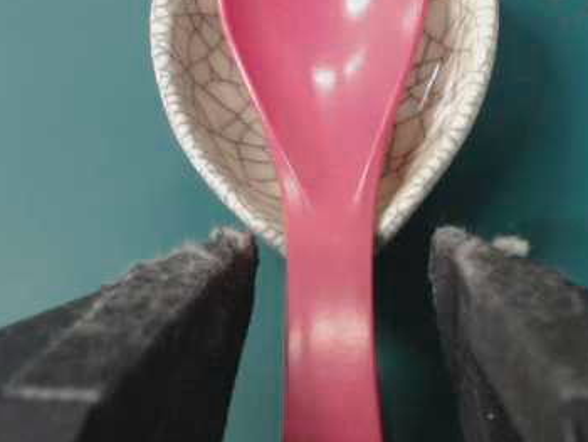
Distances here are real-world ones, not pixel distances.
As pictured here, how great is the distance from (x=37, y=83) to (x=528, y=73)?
0.101 m

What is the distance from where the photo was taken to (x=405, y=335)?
0.624 feet

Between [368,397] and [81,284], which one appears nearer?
[368,397]

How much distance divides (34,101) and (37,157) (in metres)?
0.014

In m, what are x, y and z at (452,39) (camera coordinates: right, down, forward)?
(0.029, -0.033, 0.197)

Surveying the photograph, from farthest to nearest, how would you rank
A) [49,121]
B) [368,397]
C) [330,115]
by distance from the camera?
[49,121] → [330,115] → [368,397]

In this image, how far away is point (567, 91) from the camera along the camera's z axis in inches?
8.52

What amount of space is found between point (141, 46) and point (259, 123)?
0.047m

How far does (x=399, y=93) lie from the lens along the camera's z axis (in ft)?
0.621

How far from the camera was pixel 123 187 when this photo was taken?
21.3 centimetres

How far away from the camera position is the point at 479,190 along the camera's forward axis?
8.08 inches

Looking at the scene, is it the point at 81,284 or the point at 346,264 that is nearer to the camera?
the point at 346,264

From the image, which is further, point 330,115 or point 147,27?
point 147,27

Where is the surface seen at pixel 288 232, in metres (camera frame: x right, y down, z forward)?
(-0.001, 0.002, 0.181)

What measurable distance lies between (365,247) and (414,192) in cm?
1.4

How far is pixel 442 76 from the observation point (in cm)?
19.6

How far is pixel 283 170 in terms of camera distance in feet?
0.610

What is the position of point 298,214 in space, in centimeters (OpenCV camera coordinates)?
(0.1, -0.1, 18.2)

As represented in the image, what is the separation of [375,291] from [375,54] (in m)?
0.042

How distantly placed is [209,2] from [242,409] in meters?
0.077

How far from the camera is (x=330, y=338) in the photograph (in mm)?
171

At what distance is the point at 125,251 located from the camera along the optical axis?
205 millimetres

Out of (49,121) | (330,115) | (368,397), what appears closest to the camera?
(368,397)
